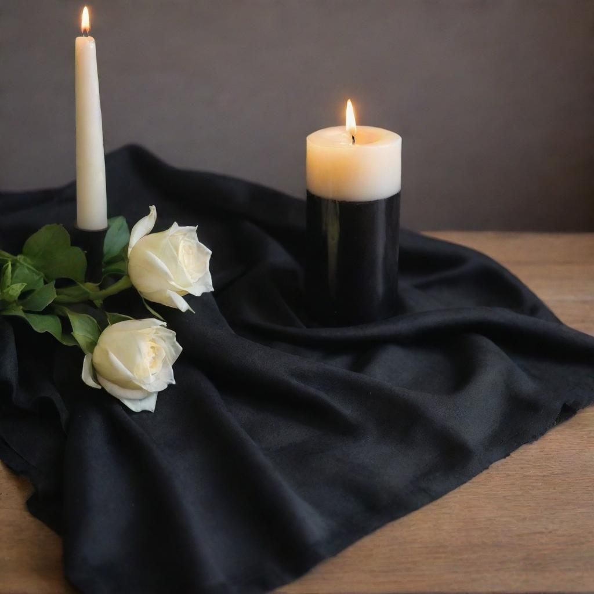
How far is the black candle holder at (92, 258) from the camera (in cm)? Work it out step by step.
Opposite edges: (91, 230), (87, 281)
Real span ≈ 5.2 cm
Span in the image = sqrt((91 - 87)^2 + (281 - 230)^2) = 51 px
Focal length ≈ 760 px
Depth = focal length * real span / span in the image = 760 * 5.2 / 51 = 77.5 cm
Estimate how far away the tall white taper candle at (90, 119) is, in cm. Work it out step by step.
Opposite edges: (87, 7), (90, 232)
Real span ≈ 22.0 cm
Span in the image = sqrt((90 - 87)^2 + (232 - 7)^2) = 225 px
Depth = focal length * real span / span in the image = 760 * 22.0 / 225 = 74.3 cm
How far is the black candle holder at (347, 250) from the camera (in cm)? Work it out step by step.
Opposite edges: (352, 202), (352, 324)
Real span ≈ 13.3 cm
Span in the image = 324 - 202 = 122 px
Depth = focal length * real span / span in the image = 760 * 13.3 / 122 = 82.9 cm
